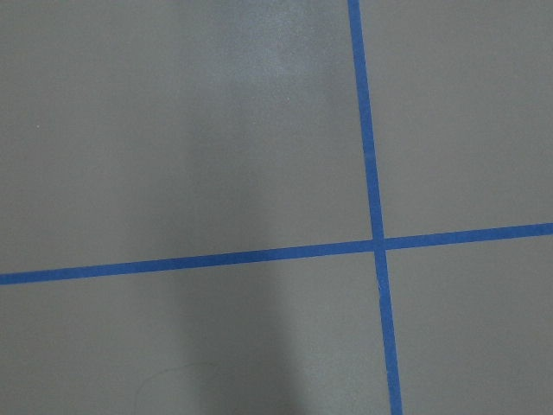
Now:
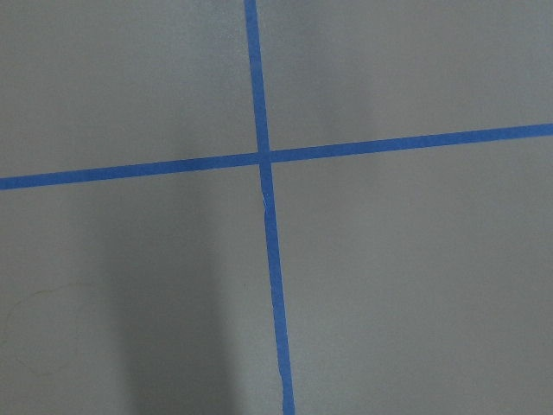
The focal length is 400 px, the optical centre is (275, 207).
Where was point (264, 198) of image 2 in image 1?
[379, 284]
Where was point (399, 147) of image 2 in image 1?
[515, 235]
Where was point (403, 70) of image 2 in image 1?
[517, 159]
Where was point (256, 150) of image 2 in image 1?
[371, 238]
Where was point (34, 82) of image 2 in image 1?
[161, 173]
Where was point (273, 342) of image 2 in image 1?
out of view
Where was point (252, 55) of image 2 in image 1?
[367, 146]
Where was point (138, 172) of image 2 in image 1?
[258, 258]
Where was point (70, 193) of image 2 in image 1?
[194, 277]
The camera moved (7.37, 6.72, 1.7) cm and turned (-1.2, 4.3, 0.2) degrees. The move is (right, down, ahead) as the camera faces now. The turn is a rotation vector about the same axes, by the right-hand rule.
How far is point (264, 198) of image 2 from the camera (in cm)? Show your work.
Match in image 1: (379, 284)
Lens distortion: small
Corrected for the turn = (379, 284) rotated by (1.2, -4.3, -0.2) degrees = (347, 274)
Shift in x = 347 - 264 = 83 px
Pixels from centre = 347 - 275 = 72 px
Depth = (focal length · move right - pixels from centre · move ahead) / shift = (400 · 7.37 - 72 · 1.7) / 83 = (2948 - 122.4) / 83 = 2825.6 / 83 = 34.0 cm
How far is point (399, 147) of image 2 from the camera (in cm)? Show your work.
Match in image 1: (515, 235)
Lens distortion: small
Corrected for the turn = (515, 235) rotated by (1.2, -4.3, -0.2) degrees = (476, 225)
Shift in y = 225 - 147 = 78 px
Pixels from centre = 225 - 207 = 18 px
Depth = (focal length · move down - pixels from centre · move ahead) / shift = (400 · 6.72 - 18 · 1.7) / 78 = (2688 - 30.6) / 78 = 2657.4 / 78 = 34.1 cm
